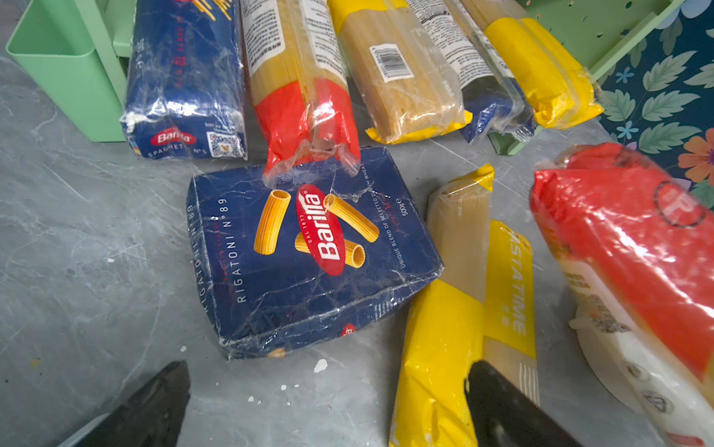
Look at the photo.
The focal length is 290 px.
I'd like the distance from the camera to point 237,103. 15.9 cm or so.
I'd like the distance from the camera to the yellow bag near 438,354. 25.3 cm or so.
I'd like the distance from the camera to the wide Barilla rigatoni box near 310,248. 24.0 cm or so.
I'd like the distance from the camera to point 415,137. 22.8 cm or so.
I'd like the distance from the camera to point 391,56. 22.7 cm or so.
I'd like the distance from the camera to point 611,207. 14.7 cm or so.
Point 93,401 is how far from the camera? The depth is 20.1 cm.
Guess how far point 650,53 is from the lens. It's about 58.3 cm away.
